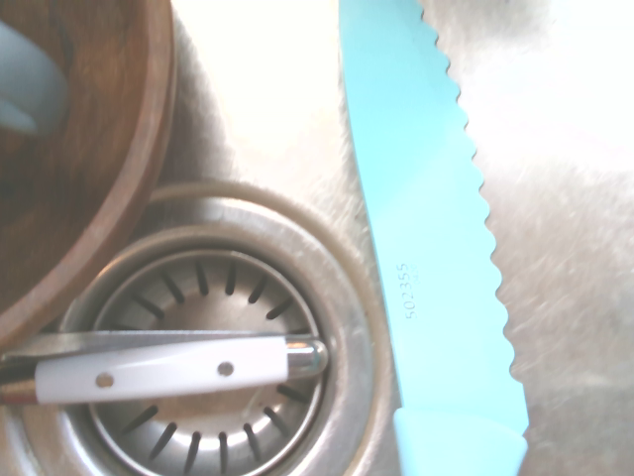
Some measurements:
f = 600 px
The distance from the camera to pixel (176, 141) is 19.4 cm.
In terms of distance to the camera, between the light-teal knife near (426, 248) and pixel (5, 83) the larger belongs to the light-teal knife near (426, 248).
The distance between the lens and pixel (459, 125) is 19.2 cm.
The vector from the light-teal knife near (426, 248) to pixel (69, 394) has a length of 11.2 cm.
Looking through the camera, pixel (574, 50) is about 19.7 cm away.
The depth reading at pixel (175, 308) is 19.6 cm.
